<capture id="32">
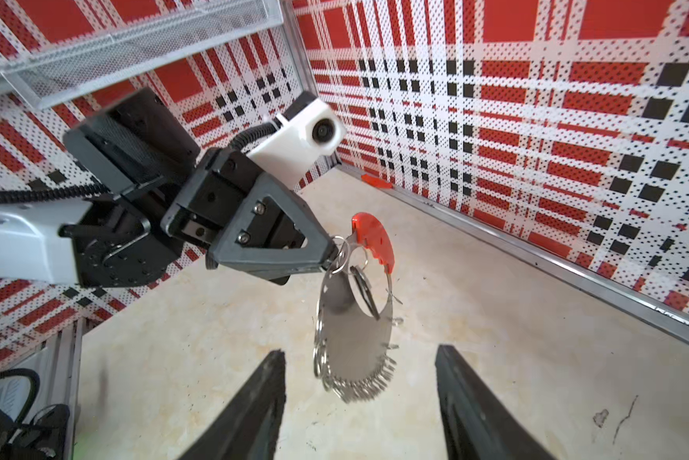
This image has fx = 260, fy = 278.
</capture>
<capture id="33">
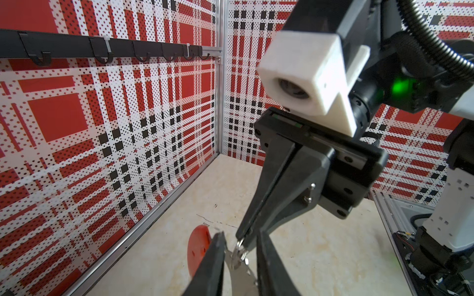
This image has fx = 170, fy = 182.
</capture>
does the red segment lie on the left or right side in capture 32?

right

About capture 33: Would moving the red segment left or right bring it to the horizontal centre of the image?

right

